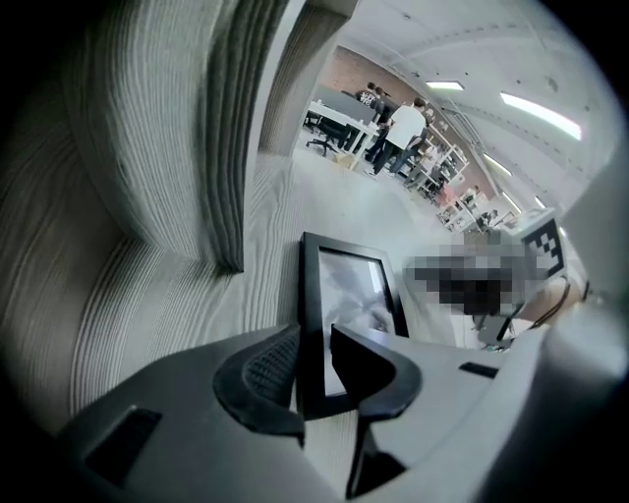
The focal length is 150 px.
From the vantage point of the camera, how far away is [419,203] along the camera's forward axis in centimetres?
304.0

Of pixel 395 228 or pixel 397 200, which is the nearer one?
pixel 395 228

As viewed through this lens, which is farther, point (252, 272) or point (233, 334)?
point (252, 272)

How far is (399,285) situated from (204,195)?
0.22 meters

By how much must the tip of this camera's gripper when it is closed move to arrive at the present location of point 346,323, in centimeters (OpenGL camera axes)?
(2.0, -0.7, -0.4)

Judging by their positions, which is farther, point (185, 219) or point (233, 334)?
point (233, 334)

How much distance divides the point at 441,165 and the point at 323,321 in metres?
4.89

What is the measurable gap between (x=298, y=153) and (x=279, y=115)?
92mm

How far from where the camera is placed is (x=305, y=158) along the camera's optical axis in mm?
278

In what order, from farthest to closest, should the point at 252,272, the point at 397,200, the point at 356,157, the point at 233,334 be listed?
1. the point at 356,157
2. the point at 397,200
3. the point at 252,272
4. the point at 233,334

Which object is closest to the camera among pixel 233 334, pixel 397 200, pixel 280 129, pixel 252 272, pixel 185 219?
pixel 185 219

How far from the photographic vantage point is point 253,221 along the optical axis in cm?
14.5

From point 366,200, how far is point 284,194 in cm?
16.2

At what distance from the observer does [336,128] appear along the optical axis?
1994 millimetres

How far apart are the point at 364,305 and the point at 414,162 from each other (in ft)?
15.23

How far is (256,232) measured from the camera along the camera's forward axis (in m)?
0.14

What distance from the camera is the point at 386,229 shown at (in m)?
0.24

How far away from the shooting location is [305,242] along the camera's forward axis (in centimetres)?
14.0

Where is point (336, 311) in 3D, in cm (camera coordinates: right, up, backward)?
(2.0, -5.1, -11.7)

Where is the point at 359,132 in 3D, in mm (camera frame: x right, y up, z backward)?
(778, 1992, -2040)

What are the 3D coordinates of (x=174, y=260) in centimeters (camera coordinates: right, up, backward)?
(-11.3, -0.8, -9.5)

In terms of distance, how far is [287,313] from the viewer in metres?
0.11

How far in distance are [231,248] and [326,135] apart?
2879 mm

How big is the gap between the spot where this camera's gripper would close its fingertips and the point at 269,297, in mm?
45

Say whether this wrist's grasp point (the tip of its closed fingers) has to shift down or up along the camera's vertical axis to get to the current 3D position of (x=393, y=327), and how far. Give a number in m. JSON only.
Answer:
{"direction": "down", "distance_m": 0.024}

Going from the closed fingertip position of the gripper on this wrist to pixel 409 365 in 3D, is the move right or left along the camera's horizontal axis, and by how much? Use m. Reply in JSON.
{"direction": "right", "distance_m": 0.034}

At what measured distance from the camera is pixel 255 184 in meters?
0.18
